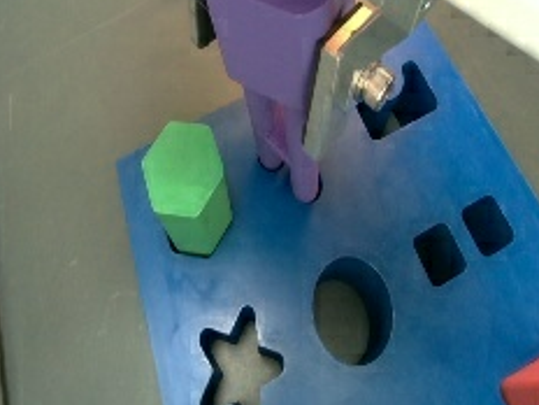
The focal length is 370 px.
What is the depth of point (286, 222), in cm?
21.8
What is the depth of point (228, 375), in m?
0.24
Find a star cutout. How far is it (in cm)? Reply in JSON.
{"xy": [240, 364], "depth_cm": 23.8}
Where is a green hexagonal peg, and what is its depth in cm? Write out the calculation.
Location: (184, 185)
Endpoints: (150, 196), (225, 181)
Span in pixels = √((225 - 150)² + (196 - 181)²) = 76 px
Actual span ≈ 3.6 cm
Depth = focal length · actual span / span in pixels = 370 · 3.6 / 76 = 17.5 cm
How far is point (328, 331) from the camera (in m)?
0.24
